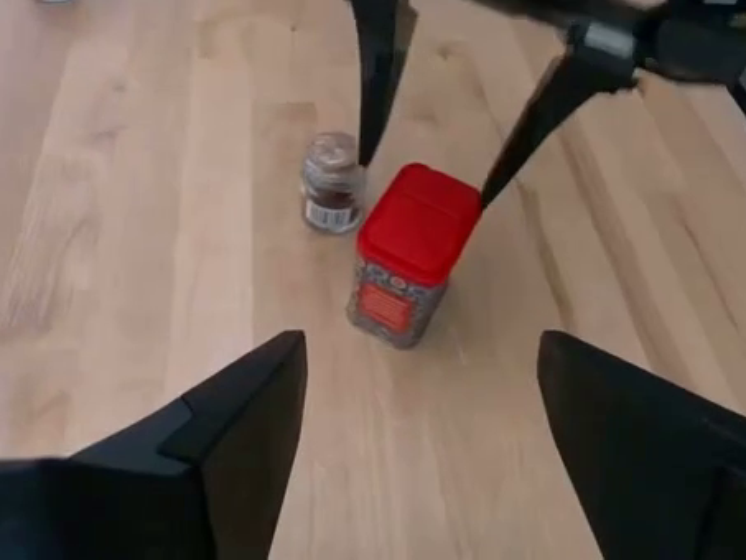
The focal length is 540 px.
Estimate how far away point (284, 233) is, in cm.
34.3
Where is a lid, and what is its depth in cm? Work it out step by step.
Location: (419, 228)
Opposite edges: (380, 203), (464, 245)
Span in pixels = sqrt((464 - 380)^2 + (245 - 203)^2) = 94 px
True span: about 4.5 cm
Distance = focal length * true span / span in pixels = 540 * 4.5 / 94 = 25.9 cm
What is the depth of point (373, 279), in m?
0.262
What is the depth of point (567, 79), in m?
0.198
